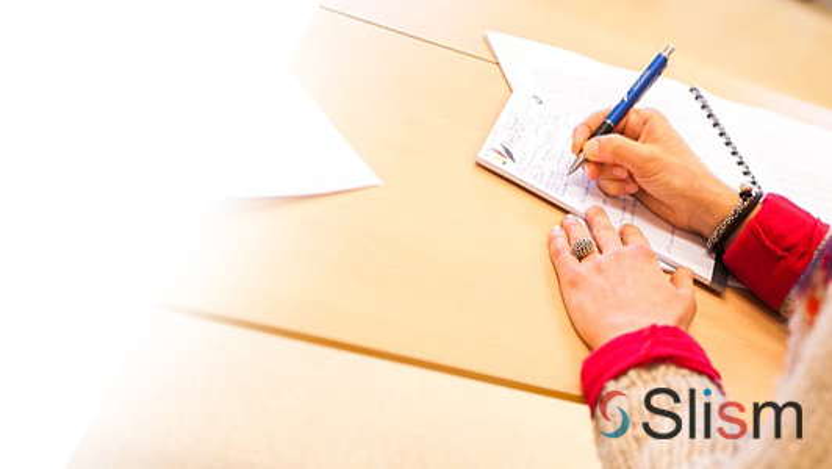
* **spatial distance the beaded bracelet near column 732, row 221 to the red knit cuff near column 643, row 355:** 19.1 centimeters
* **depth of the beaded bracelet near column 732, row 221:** 88.5 centimeters
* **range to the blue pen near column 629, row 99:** 90.4 centimeters
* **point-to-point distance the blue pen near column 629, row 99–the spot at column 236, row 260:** 34.7 centimeters
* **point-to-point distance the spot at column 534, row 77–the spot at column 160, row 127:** 32.5 centimeters
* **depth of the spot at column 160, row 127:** 89.0 centimeters
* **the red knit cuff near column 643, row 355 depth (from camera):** 74.7 centimeters
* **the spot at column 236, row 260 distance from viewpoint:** 75.9 centimeters
